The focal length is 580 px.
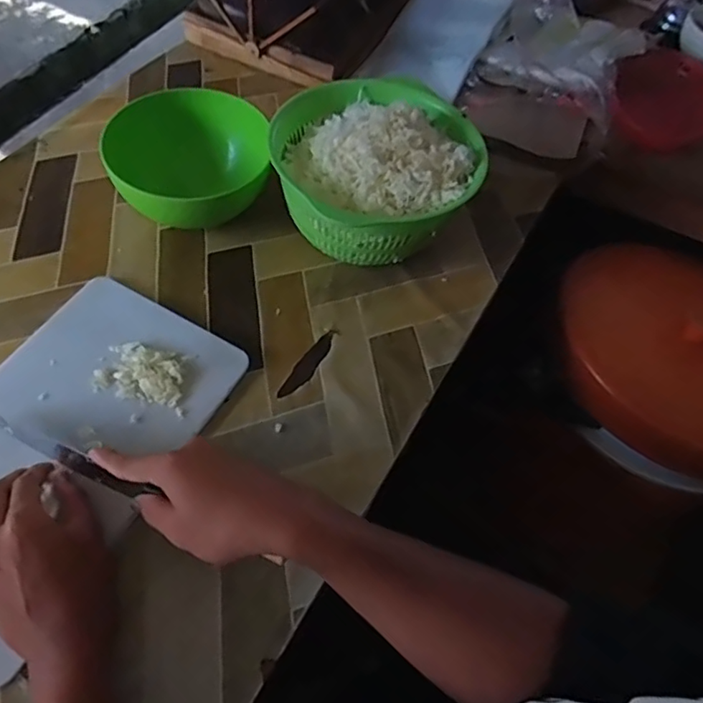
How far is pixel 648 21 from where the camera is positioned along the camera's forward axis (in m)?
1.05

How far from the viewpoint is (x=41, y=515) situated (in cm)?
40.7

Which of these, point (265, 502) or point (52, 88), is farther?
point (52, 88)

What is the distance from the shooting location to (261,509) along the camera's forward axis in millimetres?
402

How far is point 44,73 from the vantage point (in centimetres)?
219.7

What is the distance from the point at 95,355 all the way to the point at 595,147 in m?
0.68

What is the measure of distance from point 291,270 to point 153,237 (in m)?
0.16

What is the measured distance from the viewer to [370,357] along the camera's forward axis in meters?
0.60

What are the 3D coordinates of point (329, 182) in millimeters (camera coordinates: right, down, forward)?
(-23, -171, 576)

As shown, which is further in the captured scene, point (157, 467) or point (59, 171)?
point (59, 171)

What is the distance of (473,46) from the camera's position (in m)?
0.86

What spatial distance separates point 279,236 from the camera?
0.66 m

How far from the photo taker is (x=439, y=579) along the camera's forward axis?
0.42 meters

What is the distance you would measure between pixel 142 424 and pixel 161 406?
0.92 inches

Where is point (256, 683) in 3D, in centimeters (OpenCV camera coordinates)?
(-7.1, 24.3, 42.9)

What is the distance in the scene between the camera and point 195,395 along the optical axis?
1.751ft

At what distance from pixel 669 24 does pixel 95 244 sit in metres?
1.02

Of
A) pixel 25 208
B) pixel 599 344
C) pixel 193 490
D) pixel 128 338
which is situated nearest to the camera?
pixel 193 490

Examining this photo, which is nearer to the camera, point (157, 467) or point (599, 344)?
point (157, 467)

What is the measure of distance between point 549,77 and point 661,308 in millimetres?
342

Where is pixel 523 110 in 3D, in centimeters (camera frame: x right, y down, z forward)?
(22.7, -32.3, 77.9)

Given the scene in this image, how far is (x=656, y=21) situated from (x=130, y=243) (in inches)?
38.82

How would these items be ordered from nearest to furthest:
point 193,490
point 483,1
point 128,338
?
point 193,490
point 128,338
point 483,1
